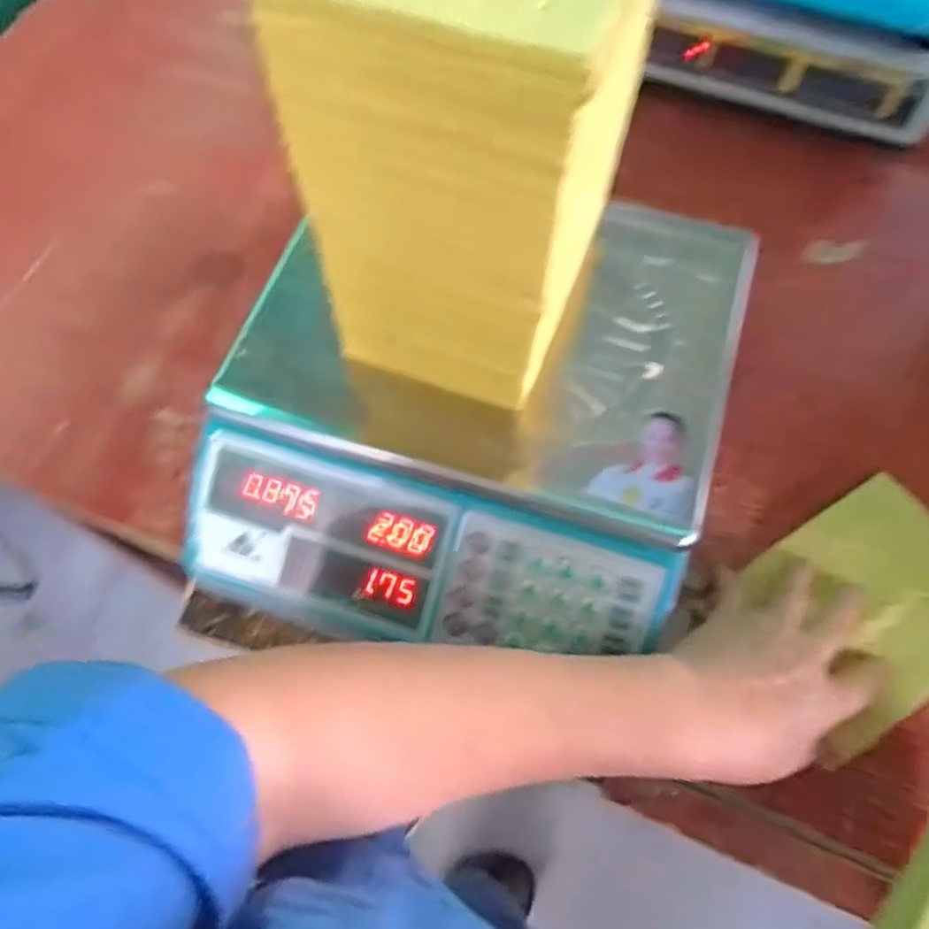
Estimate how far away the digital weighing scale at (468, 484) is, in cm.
43.6
